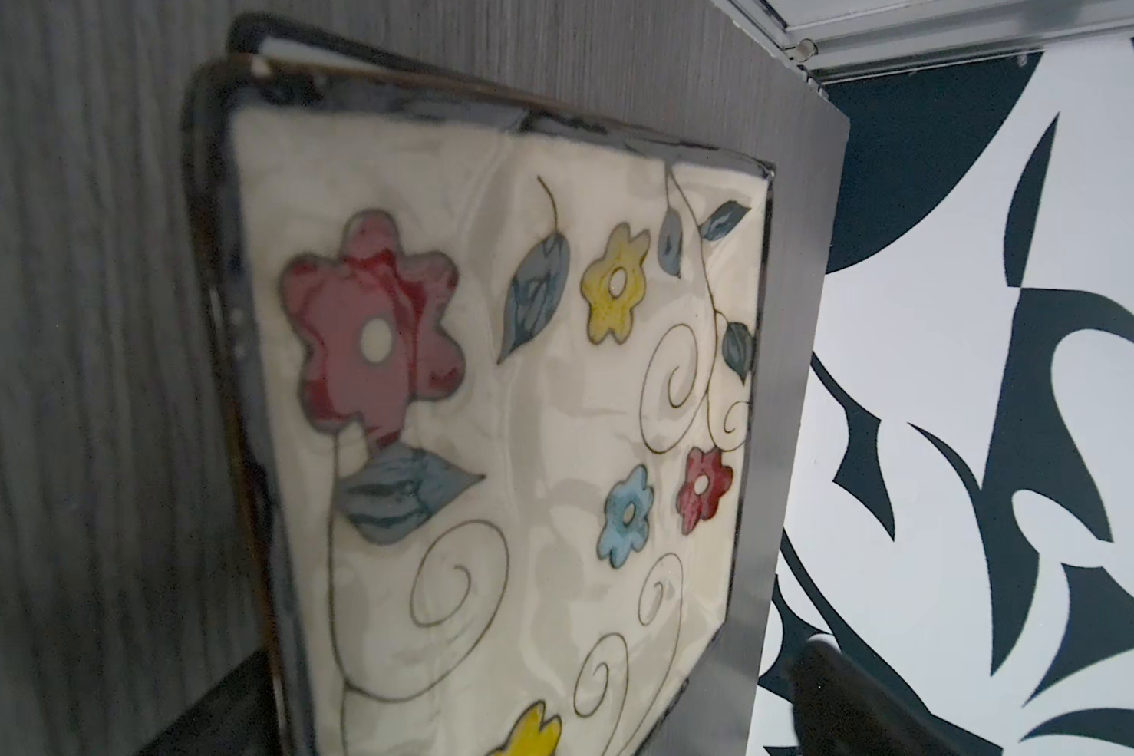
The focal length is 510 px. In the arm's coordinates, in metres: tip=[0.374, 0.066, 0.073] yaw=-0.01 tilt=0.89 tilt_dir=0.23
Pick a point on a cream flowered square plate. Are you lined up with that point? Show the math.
Cream flowered square plate: pixel (482, 267)
Spot straight below the gripper: (424, 600)
Error right in the image ≈ 0.019 m
Error up in the image ≈ 0.066 m
Image right, in the arm's axes = (cos(yaw), sin(yaw)) = (cos(-0.01), sin(-0.01)) = (1.000, -0.010)
Image up, in the arm's axes = (-sin(yaw), cos(yaw)) = (0.010, 1.000)
Move = error right × image right + error up × image up = 0.019 × (1.000, -0.010) + 0.066 × (0.010, 1.000) = (0.020, 0.066) m
Goal = tip + move = (0.374, 0.066) + (0.020, 0.066) = (0.394, 0.132) m
Length of the move = √(0.020² + 0.066²) = 0.069 m
Lined up (within 0.02 m)? 0.069 ≥ 0.02, so no
